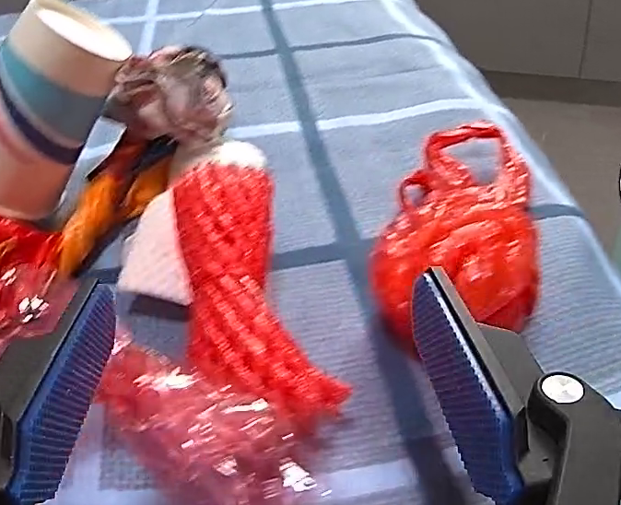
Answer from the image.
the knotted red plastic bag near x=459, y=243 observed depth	0.173 m
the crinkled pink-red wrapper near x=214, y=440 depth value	0.141 m
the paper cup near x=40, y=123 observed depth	0.209 m
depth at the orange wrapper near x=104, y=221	0.241 m
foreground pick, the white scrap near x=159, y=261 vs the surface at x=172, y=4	the white scrap near x=159, y=261
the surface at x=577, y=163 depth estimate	1.100 m
